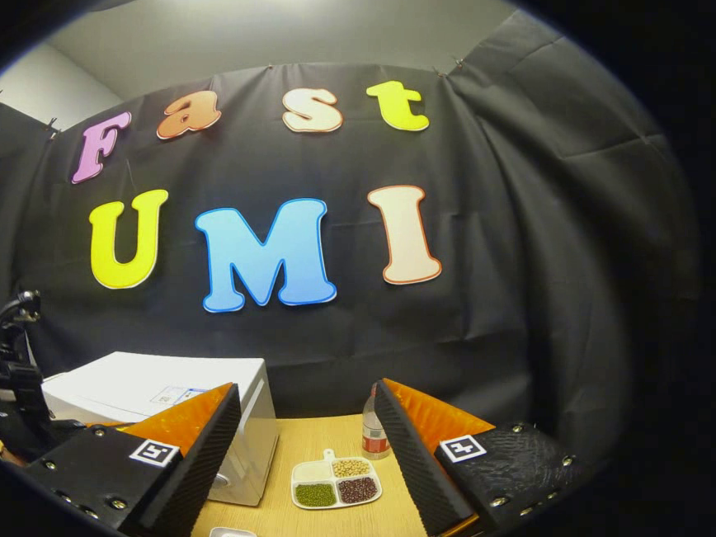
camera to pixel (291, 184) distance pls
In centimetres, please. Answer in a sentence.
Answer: In camera coordinates, pixel (291, 184) has a depth of 64.0 cm.
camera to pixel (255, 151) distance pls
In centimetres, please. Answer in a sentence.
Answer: In camera coordinates, pixel (255, 151) has a depth of 62.0 cm.
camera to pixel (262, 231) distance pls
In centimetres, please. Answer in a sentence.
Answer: In camera coordinates, pixel (262, 231) has a depth of 62.0 cm.
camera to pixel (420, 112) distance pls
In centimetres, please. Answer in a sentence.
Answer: In camera coordinates, pixel (420, 112) has a depth of 73.7 cm.
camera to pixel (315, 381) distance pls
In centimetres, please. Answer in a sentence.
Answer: In camera coordinates, pixel (315, 381) has a depth of 62.3 cm.
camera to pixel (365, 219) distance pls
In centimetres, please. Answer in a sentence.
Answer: In camera coordinates, pixel (365, 219) has a depth of 67.5 cm.
